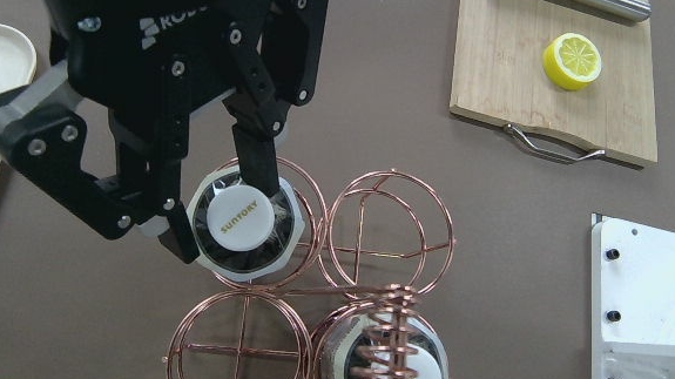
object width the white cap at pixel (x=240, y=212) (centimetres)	3.7
